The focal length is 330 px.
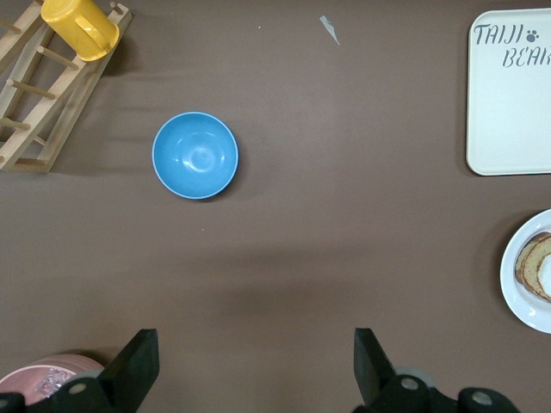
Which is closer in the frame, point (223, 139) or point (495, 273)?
point (223, 139)

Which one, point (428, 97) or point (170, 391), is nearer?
point (428, 97)

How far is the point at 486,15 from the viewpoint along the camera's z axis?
1.770 feet

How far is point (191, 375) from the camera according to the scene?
24.02 inches

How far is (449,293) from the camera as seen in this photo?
0.591 m

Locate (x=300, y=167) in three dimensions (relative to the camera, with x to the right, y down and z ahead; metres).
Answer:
(0.038, -0.073, 0.570)

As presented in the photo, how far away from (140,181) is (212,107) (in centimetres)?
17.7

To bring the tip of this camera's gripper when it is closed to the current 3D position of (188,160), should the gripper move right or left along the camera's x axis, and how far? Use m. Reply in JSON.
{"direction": "left", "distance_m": 0.141}

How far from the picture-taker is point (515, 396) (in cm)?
61.0

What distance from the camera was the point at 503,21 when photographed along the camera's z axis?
541mm

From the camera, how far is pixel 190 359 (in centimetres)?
60.7

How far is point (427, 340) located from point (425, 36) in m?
0.527

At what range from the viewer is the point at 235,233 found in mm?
582

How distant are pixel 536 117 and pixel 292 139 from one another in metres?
0.413

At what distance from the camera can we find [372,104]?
1.831ft

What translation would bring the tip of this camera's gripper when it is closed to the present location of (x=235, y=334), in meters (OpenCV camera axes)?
(-0.067, 0.162, 0.437)

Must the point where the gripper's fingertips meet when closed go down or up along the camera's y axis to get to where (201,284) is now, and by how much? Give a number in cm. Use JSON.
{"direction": "down", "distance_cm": 6.9}

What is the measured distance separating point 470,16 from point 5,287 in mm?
929

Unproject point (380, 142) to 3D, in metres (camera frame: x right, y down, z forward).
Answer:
(0.174, -0.115, 0.564)

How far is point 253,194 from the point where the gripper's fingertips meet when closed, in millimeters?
422

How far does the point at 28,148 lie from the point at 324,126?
0.508 meters

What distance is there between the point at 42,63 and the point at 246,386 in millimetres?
669

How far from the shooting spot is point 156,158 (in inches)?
20.78

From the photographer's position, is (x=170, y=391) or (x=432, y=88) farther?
(x=170, y=391)

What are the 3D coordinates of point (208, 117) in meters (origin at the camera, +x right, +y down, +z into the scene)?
(-0.107, -0.143, 0.513)
